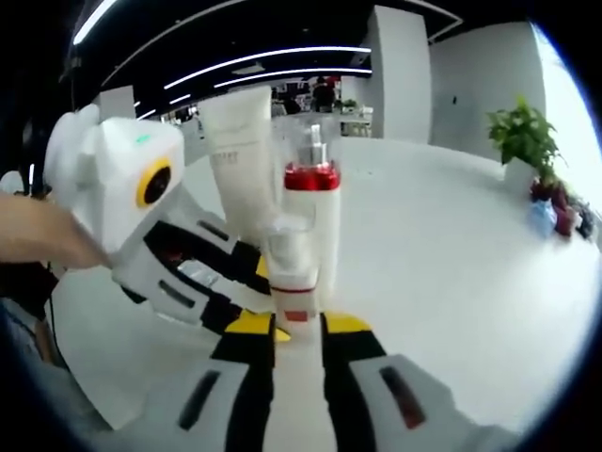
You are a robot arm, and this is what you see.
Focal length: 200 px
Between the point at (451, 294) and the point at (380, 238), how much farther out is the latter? From the viewpoint, the point at (380, 238) is farther than the point at (451, 294) by approximately 9.5 cm.
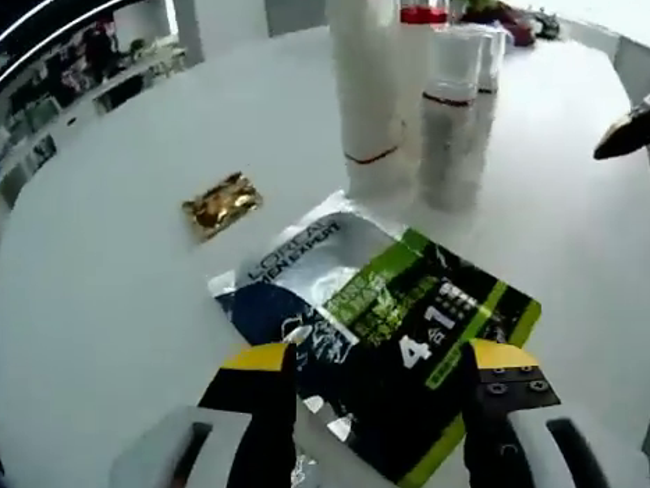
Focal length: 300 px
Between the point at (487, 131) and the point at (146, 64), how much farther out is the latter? From the viewpoint, the point at (146, 64) is farther than the point at (487, 131) by approximately 161.2 cm.
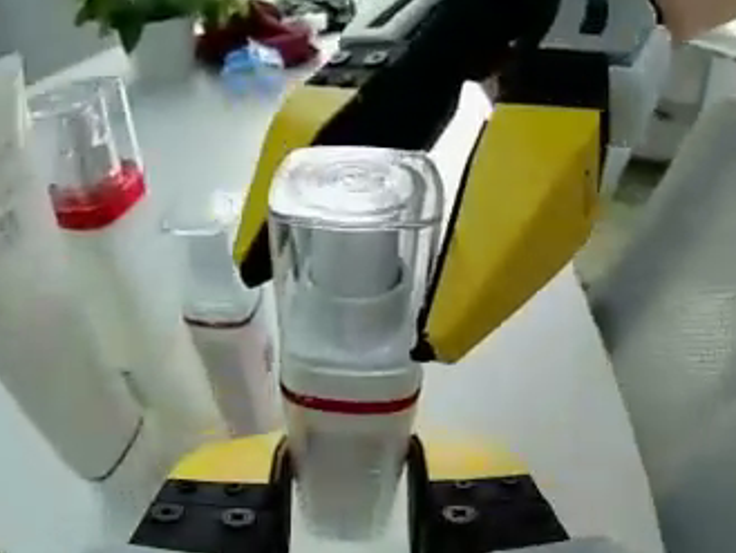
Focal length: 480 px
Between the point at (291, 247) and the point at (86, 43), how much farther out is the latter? From the viewpoint, the point at (86, 43) is farther than the point at (291, 247) by approximately 186.2 cm.
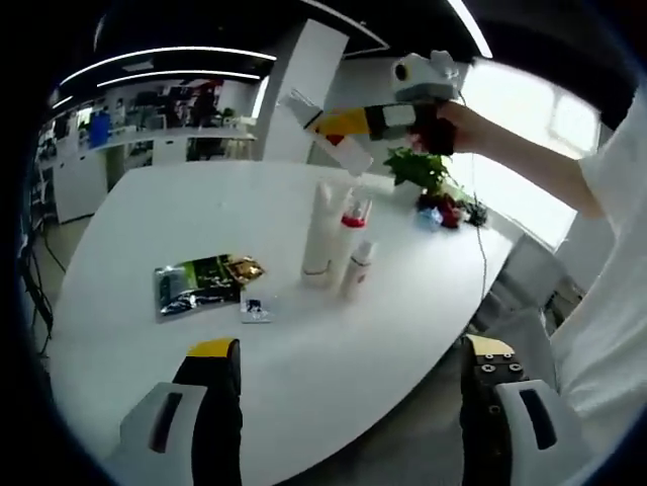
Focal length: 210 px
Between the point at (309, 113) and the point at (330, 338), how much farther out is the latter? From the viewpoint, the point at (330, 338) is farther than the point at (309, 113) by approximately 10.7 cm.
